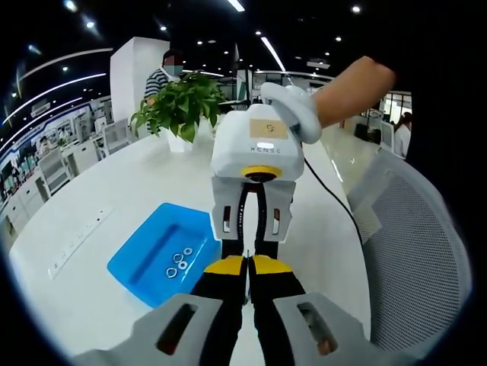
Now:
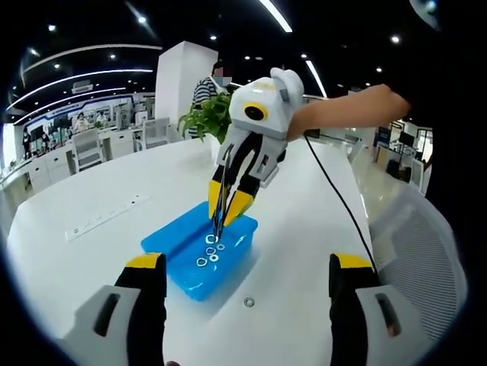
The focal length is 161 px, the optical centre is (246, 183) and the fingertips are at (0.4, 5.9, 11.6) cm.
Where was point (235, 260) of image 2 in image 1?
[203, 263]
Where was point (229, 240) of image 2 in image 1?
[195, 241]
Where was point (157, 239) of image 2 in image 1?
[123, 257]
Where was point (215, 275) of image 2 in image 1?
[185, 284]
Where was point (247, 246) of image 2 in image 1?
[215, 245]
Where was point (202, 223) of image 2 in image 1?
[166, 227]
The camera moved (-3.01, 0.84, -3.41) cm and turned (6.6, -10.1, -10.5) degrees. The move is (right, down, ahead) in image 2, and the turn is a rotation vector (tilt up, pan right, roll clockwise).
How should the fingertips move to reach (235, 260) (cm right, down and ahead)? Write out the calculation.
In image 1: (203, 263)
Lens distortion: too large to triangulate
Depth by eye ≈ 23.8 cm
Right of the camera ≈ -1.8 cm
Down from the camera ≈ 12.3 cm
From the fingertips = (right, down, depth) - fingertips = (-1.8, 12.3, 23.8) - (0.4, 5.9, 11.6) = (-2.2, 6.4, 12.2) cm
Would the fingertips close on that exact spot? no
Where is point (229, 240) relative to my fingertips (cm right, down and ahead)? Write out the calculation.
In image 1: (195, 241)
Lens distortion: too large to triangulate
Depth by eye ≈ 29.4 cm
Right of the camera ≈ -3.4 cm
Down from the camera ≈ 10.9 cm
From the fingertips = (right, down, depth) - fingertips = (-3.4, 10.9, 29.4) - (0.4, 5.9, 11.6) = (-3.8, 5.0, 17.8) cm
Would the fingertips close on that exact spot? no
